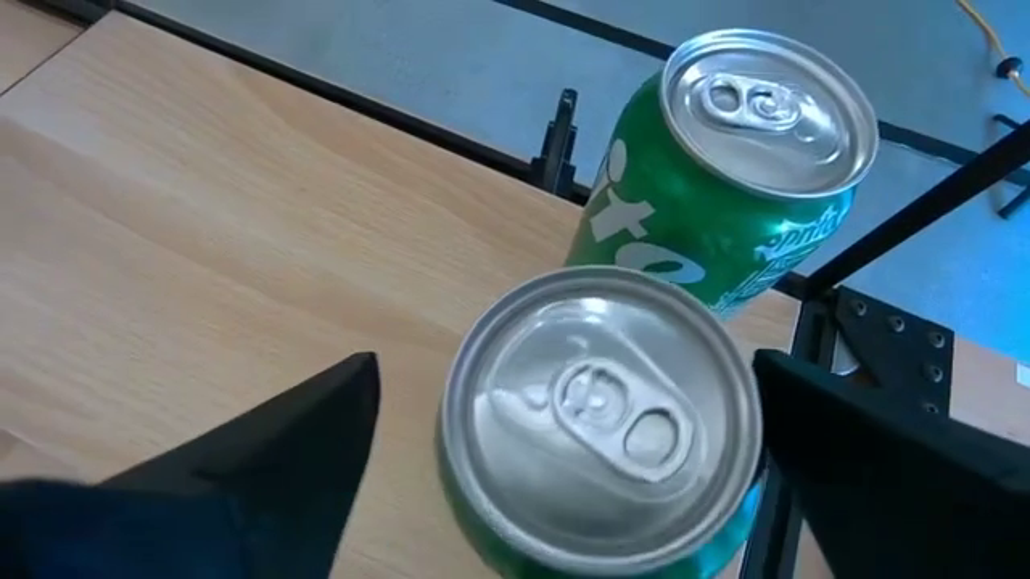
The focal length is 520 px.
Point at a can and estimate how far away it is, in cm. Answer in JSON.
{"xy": [742, 147], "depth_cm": 12.2}
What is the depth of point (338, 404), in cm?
8.5
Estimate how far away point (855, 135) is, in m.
0.128
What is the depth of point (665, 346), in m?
0.097
